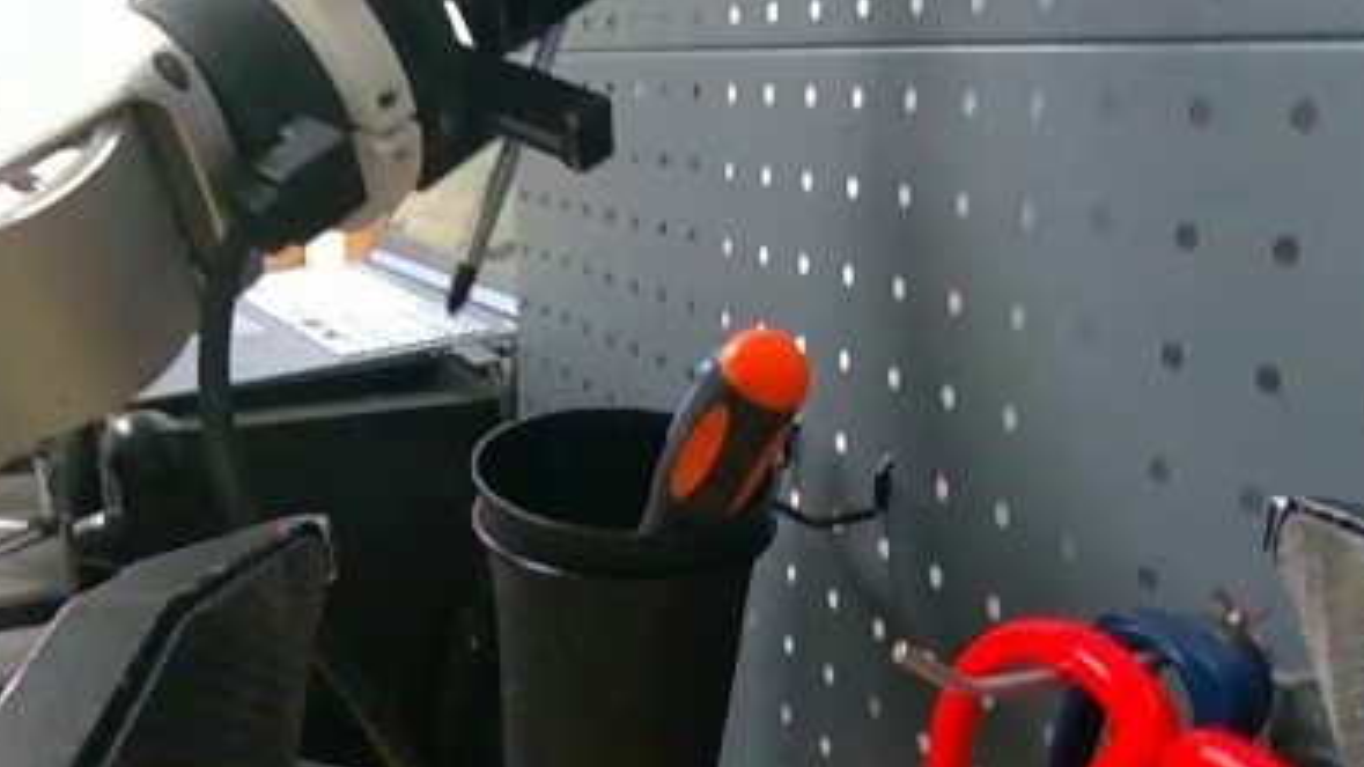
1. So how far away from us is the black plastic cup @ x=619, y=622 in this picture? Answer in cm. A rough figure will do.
34 cm.
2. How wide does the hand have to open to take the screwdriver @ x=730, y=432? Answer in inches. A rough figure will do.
1 in.
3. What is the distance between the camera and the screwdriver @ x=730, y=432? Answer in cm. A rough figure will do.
32 cm.
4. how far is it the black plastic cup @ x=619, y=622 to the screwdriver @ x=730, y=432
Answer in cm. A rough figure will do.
6 cm.
